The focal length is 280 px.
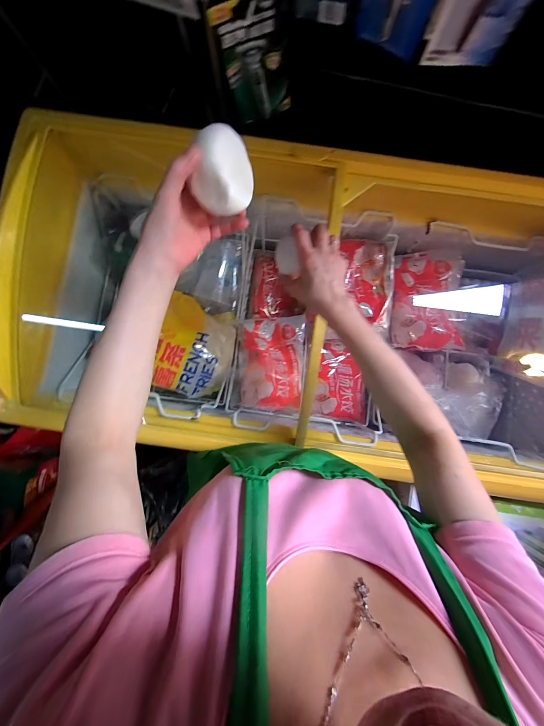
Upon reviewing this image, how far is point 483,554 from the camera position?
22.8 cm

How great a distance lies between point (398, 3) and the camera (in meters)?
0.35

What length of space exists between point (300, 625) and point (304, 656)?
0.054 ft

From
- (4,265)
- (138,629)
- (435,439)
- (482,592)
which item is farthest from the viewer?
(4,265)

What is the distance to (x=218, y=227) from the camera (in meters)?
0.35

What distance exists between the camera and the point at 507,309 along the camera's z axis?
1.25 meters

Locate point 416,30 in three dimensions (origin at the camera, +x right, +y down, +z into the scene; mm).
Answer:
(200, -461, 384)

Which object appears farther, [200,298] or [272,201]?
[200,298]

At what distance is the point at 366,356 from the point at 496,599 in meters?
0.25

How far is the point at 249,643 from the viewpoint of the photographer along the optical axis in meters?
0.15

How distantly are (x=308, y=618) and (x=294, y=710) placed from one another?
0.149 feet

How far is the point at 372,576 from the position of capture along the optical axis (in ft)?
0.69

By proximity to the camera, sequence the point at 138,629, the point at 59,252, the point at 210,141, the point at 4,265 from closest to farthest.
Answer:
the point at 138,629 < the point at 210,141 < the point at 4,265 < the point at 59,252

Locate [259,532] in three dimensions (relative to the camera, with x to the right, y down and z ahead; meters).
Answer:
(-0.009, 0.127, 0.210)

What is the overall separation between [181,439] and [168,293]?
0.31 m

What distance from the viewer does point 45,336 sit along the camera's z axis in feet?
1.87

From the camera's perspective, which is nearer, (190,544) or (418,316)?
(190,544)

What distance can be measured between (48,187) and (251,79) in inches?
16.96

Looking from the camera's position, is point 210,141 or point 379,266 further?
point 379,266

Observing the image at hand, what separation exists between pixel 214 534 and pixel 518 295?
1.50m

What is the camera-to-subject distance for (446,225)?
63.2 centimetres

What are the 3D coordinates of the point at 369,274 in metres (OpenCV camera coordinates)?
(0.237, -0.215, 0.676)

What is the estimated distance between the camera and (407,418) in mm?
343
